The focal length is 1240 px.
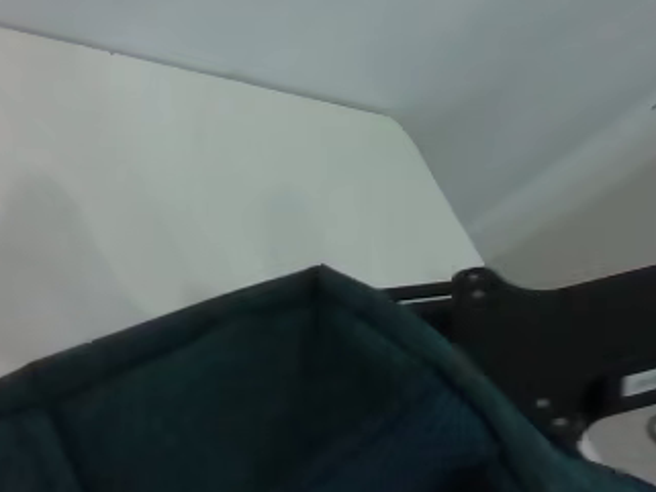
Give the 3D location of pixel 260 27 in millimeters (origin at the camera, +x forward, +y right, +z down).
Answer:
(682, -37, -121)

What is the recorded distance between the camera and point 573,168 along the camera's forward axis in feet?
4.269

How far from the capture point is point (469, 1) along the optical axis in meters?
0.788

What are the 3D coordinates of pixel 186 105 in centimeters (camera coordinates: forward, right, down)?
(66.5, -7.6, -7.6)

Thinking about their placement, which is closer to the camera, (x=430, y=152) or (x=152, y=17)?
(x=152, y=17)

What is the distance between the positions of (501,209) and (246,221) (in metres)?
0.713

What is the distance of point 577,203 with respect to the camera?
1.431 m

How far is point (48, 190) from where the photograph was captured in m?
0.518

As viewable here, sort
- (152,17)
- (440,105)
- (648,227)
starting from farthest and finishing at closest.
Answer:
(648,227), (440,105), (152,17)

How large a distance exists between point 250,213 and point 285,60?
126 mm

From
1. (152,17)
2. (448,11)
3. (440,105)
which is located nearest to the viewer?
(152,17)

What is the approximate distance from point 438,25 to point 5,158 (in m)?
0.374

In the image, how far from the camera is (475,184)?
46.98 inches

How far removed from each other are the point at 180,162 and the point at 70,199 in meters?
0.105

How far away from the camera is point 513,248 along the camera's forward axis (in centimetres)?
148.0

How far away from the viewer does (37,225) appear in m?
0.500

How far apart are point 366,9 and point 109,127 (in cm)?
20.6

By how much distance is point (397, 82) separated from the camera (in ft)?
2.847

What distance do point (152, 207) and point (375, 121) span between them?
34.8cm

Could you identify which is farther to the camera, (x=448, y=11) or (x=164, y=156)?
(x=448, y=11)

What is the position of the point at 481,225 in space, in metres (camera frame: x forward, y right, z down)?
(1.344, 0.166, -0.022)

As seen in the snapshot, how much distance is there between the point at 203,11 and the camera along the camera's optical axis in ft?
2.075
